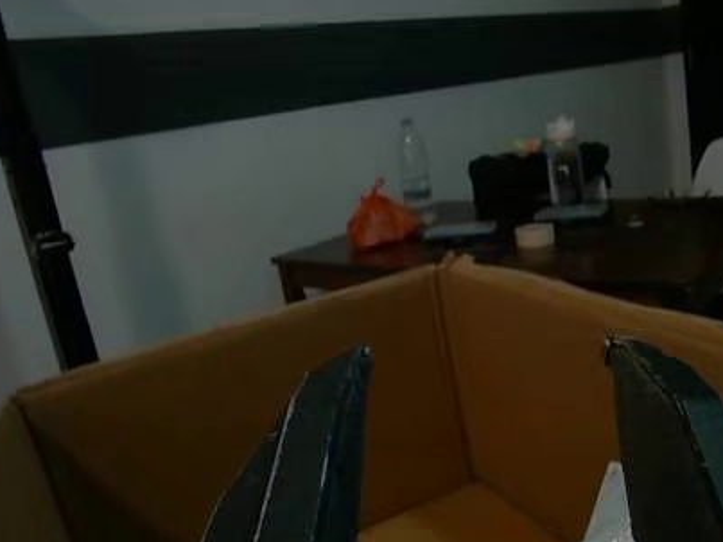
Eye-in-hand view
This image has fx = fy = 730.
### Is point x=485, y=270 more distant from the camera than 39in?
nope

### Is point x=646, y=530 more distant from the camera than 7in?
nope

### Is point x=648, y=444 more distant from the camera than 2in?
yep

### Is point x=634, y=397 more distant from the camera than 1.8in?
yep

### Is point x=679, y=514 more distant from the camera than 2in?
yep

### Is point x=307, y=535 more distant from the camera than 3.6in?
nope

